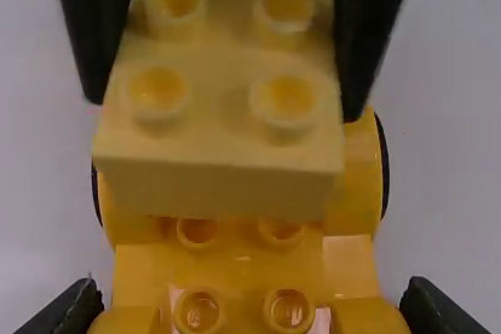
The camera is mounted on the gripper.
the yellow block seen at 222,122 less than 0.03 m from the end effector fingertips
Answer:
no
